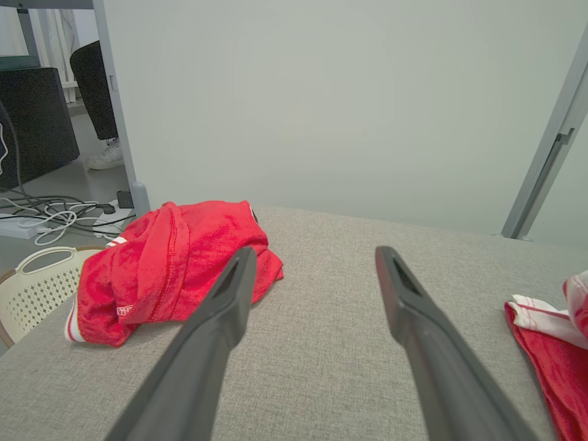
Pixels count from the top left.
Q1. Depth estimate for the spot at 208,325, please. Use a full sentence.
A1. The spot at 208,325 appears at a camera distance of 75 millimeters.

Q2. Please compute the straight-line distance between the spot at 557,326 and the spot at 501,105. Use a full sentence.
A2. A string stretched from the spot at 557,326 to the spot at 501,105 would measure 529 millimeters.

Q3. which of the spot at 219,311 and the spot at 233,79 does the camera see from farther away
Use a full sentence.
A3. In terms of distance to the camera, between the spot at 219,311 and the spot at 233,79 the larger belongs to the spot at 233,79.

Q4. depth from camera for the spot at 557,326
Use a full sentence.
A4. The range from the camera to the spot at 557,326 is 225 millimeters.

